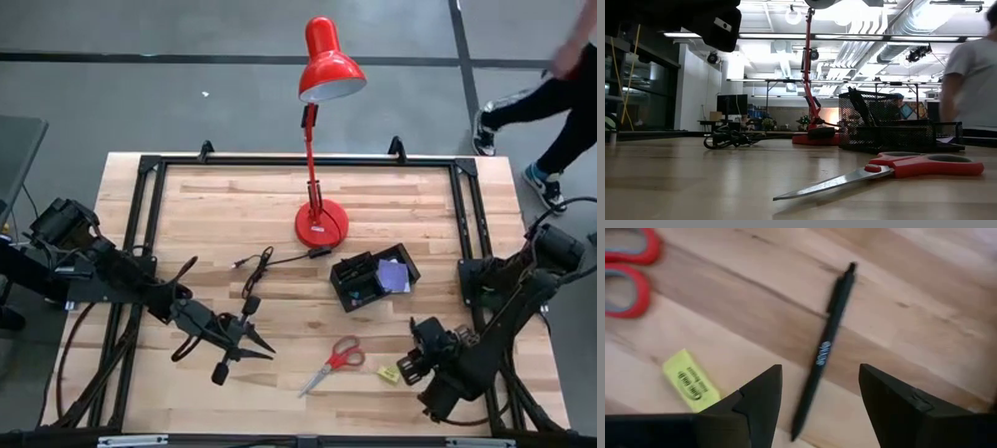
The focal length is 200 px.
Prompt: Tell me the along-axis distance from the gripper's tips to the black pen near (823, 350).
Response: About 0.045 m.

